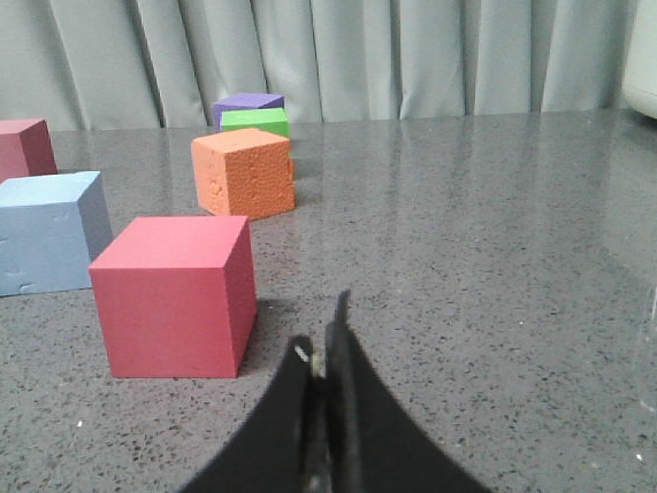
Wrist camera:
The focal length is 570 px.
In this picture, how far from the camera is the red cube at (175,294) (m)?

0.253 m

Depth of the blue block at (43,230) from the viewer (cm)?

34.2 cm

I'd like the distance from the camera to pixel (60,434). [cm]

24.2 cm

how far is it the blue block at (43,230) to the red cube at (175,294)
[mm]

141 mm

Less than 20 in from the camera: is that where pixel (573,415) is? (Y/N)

Y

